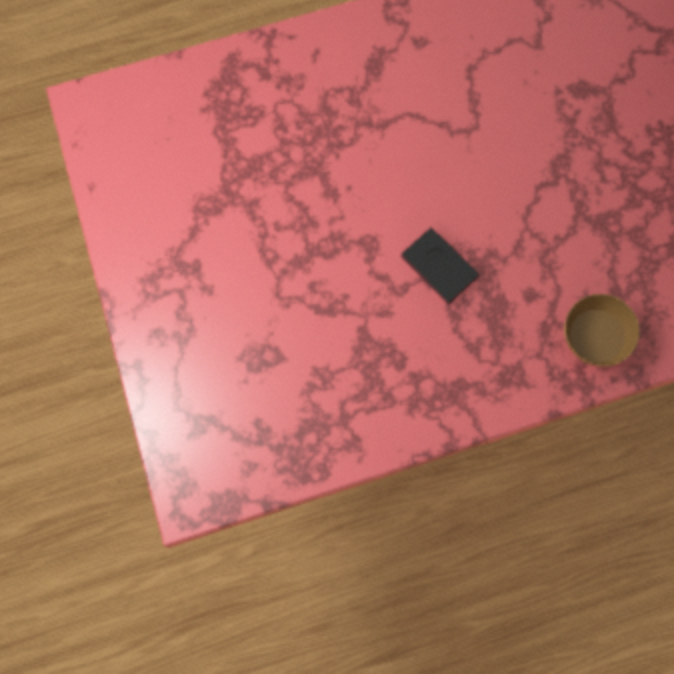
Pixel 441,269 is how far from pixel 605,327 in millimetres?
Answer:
196
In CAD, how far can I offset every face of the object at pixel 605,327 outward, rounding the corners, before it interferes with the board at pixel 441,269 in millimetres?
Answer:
109
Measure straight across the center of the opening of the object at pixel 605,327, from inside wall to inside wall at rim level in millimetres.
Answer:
80
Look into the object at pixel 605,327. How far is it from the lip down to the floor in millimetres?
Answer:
28
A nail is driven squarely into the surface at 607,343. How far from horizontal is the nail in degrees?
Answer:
90
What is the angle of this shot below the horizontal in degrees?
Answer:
74
